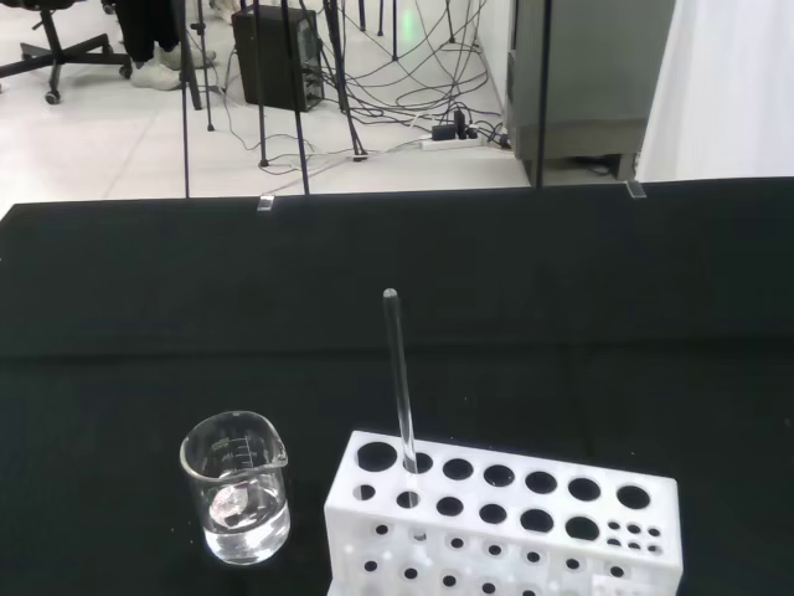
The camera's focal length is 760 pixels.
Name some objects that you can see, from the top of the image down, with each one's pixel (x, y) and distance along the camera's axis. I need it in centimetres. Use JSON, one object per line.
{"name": "black office chair", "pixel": [98, 50], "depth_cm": 356.9}
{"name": "gray metal cabinet", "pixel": [606, 56], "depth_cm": 219.3}
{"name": "black computer tower", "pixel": [276, 68], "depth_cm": 302.0}
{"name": "white curtain", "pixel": [723, 103], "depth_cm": 140.8}
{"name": "white power strip", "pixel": [427, 145], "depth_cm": 289.2}
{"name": "glass stirring rod", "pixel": [391, 301], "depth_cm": 42.2}
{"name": "glass beaker", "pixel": [232, 462], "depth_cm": 59.1}

